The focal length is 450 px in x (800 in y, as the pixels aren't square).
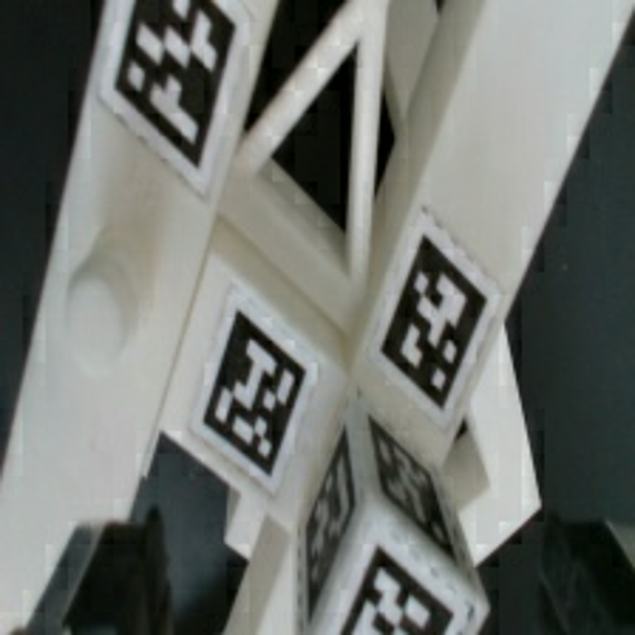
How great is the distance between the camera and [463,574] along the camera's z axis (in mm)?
95

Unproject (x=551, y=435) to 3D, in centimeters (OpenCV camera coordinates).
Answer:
(12.2, 3.7, 23.9)

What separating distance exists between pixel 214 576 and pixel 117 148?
0.584ft

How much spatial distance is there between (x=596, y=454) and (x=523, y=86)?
19.0cm

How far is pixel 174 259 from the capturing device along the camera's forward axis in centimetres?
10.5

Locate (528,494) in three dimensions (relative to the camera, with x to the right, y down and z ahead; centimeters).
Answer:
(9.6, 4.8, 21.0)

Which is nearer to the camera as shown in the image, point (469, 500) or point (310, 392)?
point (310, 392)

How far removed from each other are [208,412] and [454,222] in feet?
0.219

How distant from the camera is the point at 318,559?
10.2 cm

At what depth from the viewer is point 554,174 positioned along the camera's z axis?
0.107m

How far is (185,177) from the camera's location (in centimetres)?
10.1

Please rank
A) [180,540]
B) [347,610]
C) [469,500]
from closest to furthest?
[347,610] → [469,500] → [180,540]

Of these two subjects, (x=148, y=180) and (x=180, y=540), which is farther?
(x=180, y=540)

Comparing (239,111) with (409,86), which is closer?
(239,111)

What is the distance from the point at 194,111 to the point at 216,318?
2.8 cm

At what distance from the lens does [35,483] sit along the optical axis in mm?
113

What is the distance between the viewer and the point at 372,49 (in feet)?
0.349

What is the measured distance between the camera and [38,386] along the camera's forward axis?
10.8 cm

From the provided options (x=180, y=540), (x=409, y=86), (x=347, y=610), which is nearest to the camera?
(x=347, y=610)

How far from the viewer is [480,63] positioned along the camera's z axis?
10.1 cm

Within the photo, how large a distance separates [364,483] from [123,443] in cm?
6.2

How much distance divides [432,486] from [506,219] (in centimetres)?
4.1

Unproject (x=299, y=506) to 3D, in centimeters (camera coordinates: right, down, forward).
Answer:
(-0.6, 2.9, 12.1)
